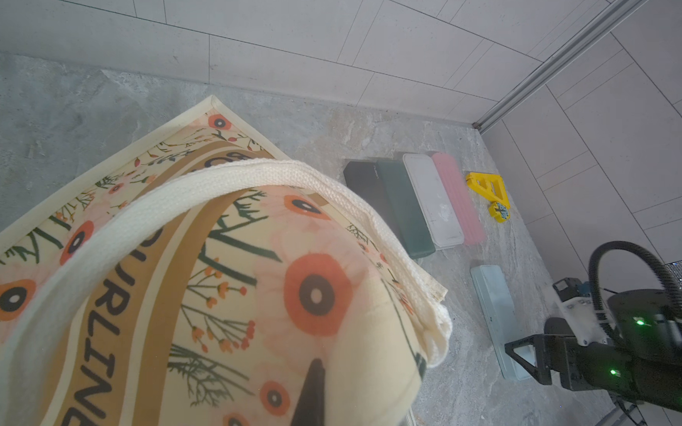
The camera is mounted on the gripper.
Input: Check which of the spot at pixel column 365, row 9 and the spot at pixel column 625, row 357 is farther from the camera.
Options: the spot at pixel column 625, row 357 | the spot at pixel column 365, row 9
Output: the spot at pixel column 365, row 9
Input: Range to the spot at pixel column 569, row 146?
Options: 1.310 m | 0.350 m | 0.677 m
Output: 0.677 m
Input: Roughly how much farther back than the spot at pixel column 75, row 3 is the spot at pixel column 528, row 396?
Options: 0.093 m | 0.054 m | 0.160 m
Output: 0.160 m
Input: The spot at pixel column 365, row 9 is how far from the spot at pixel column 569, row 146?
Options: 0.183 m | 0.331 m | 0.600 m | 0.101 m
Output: 0.600 m
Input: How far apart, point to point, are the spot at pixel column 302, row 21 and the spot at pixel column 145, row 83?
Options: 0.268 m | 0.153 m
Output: 0.268 m
